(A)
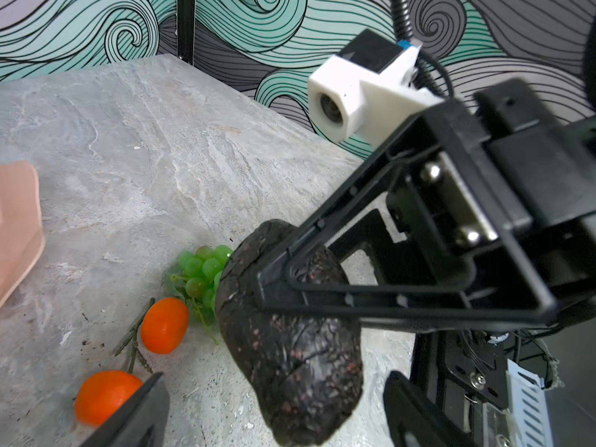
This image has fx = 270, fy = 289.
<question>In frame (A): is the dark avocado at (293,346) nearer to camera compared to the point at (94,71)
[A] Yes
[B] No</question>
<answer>A</answer>
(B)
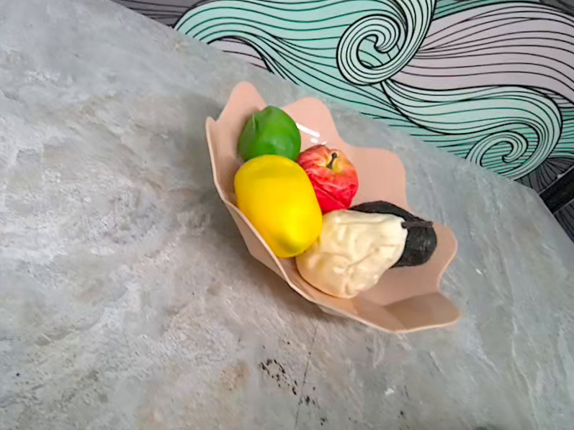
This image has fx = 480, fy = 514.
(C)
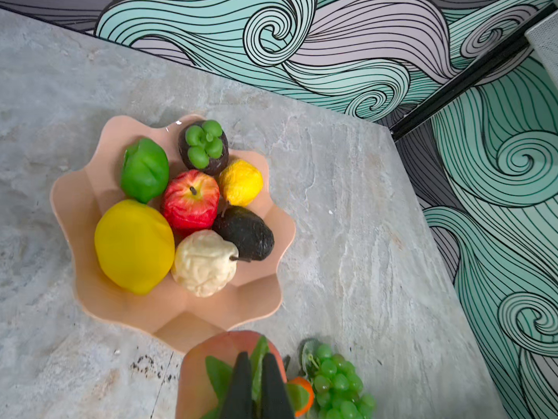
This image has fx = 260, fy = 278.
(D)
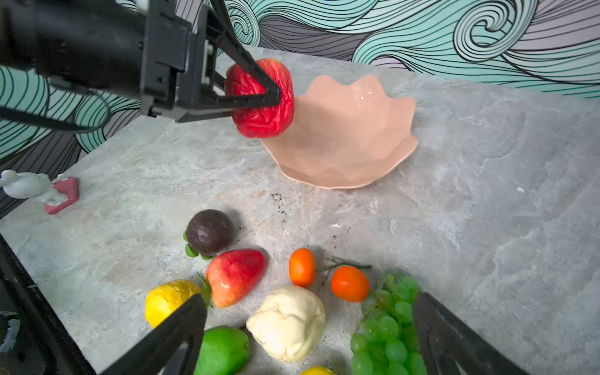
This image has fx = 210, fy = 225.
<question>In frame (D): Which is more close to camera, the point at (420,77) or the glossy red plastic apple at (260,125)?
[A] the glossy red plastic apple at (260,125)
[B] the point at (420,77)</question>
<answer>A</answer>
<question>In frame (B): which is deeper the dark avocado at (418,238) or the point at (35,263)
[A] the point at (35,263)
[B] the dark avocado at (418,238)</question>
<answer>B</answer>
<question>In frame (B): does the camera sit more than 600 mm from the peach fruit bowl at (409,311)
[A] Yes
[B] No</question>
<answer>B</answer>
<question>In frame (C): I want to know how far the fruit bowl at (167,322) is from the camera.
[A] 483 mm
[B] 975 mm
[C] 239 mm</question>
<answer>C</answer>
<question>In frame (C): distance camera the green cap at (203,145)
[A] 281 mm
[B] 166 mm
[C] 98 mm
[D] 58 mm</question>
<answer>A</answer>
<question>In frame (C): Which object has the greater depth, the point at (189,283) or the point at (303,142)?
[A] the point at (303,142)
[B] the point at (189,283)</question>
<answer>A</answer>
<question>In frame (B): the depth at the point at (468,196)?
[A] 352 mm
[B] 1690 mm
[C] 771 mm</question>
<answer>C</answer>
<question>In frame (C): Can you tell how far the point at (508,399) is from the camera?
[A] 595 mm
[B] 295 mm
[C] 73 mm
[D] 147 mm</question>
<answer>A</answer>
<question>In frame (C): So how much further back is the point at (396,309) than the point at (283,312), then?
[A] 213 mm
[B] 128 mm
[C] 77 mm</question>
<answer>B</answer>
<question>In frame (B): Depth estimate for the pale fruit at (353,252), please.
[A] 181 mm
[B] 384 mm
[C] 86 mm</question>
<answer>B</answer>
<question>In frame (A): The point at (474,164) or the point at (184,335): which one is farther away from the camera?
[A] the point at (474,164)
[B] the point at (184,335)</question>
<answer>B</answer>
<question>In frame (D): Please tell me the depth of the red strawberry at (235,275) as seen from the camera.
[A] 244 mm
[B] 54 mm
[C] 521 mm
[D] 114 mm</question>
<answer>A</answer>
